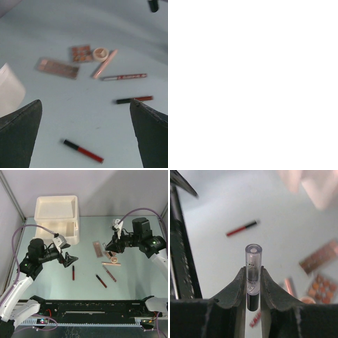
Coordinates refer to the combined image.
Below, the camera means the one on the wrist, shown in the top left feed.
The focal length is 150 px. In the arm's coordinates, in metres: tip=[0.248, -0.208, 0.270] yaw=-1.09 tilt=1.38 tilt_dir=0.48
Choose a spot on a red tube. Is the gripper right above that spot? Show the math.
Red tube: at (83, 151)
Where the gripper would land: (88, 141)
Offset right in the picture ≈ -0.011 m
Offset up in the picture ≈ -0.024 m
Picture right, in the arm's axes = (cos(yaw), sin(yaw)) = (cos(-1.09), sin(-1.09)) = (0.462, -0.887)
Picture up, in the arm's axes = (-sin(yaw), cos(yaw)) = (0.887, 0.462)
Move = offset right · picture right + offset up · picture up = -0.011 · (0.462, -0.887) + (-0.024) · (0.887, 0.462) = (-0.026, -0.001) m
Target = tip + move = (0.248, -0.208) + (-0.026, -0.001) = (0.222, -0.209) m
Length of the move = √((-0.026)² + (-0.001)²) = 0.026 m
Lined up (within 0.02 m)? 0.026 ≥ 0.02, so no
